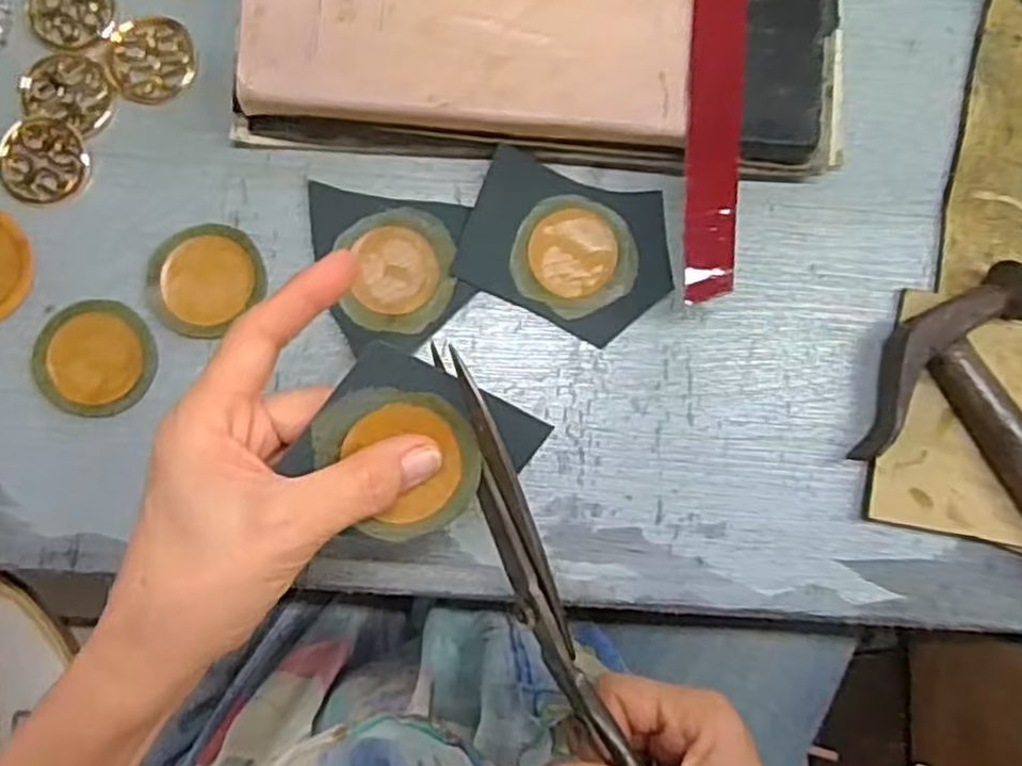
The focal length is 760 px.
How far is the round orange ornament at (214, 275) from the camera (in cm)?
38.8
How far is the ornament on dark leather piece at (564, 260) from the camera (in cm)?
39.6
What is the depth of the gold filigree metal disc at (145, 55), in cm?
40.2
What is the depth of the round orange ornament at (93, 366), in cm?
38.1
